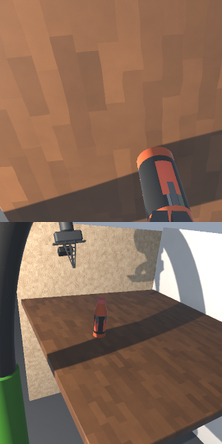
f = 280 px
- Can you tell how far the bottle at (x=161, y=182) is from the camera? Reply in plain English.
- The depth is 30.0 cm.
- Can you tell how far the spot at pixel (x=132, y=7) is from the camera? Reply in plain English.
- The depth is 24.8 cm.
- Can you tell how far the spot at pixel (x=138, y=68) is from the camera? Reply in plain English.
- The depth is 28.2 cm.
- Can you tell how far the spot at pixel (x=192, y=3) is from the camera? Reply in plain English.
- The depth is 24.8 cm.
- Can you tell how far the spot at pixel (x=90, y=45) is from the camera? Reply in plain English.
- The depth is 26.6 cm.
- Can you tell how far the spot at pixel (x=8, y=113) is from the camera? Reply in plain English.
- The depth is 30.5 cm.
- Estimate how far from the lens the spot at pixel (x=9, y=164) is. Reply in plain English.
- Maybe 34.8 cm.
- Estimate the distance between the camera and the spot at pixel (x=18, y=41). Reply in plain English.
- Maybe 26.1 cm.
